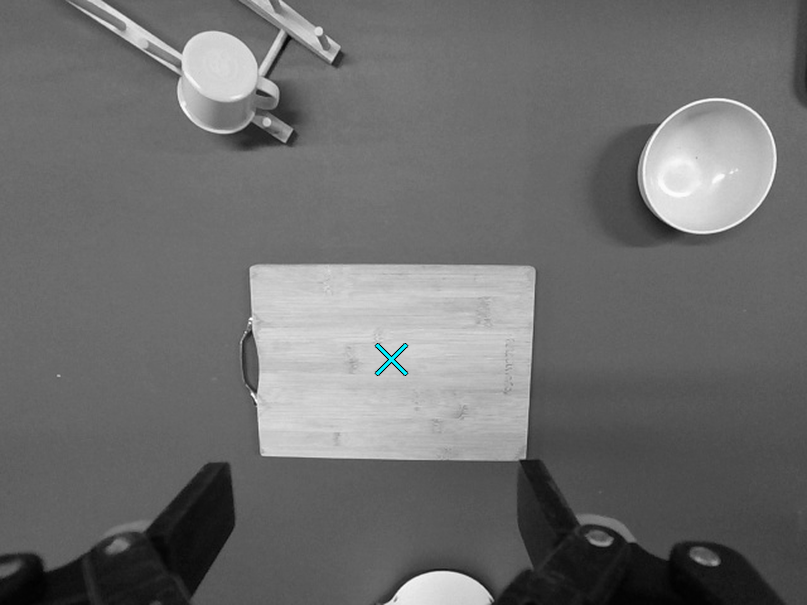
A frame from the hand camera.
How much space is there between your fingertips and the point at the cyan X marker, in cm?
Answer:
41.9cm.
